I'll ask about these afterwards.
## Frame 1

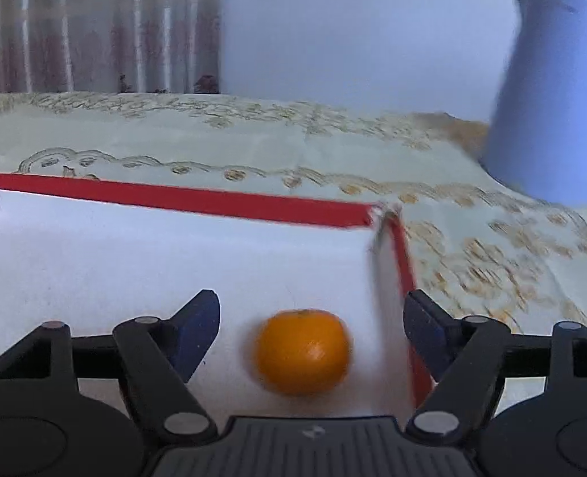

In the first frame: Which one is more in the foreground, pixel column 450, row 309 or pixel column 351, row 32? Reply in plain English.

Looks like pixel column 450, row 309.

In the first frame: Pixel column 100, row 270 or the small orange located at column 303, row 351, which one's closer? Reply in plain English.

The small orange located at column 303, row 351 is closest.

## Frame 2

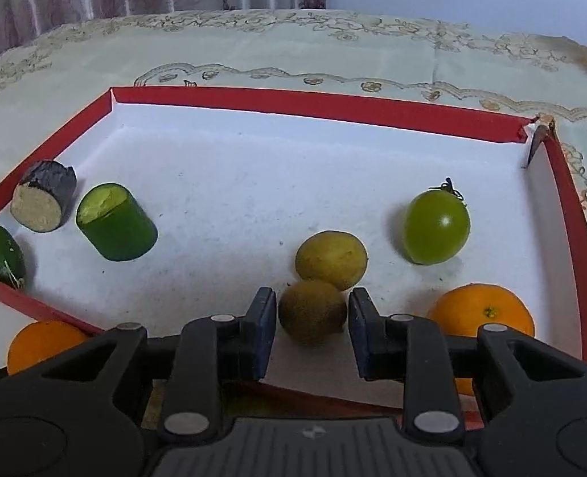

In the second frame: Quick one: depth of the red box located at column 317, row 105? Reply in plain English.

Somewhere near 10.4 inches.

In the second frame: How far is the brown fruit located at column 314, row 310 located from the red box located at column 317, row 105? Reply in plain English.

6.1 inches or so.

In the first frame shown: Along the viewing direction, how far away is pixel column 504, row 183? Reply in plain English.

About 15.9 inches from the camera.

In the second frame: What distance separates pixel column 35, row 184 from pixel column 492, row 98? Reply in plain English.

14.0 inches or so.

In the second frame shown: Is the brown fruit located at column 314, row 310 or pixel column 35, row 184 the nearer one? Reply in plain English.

That's the brown fruit located at column 314, row 310.

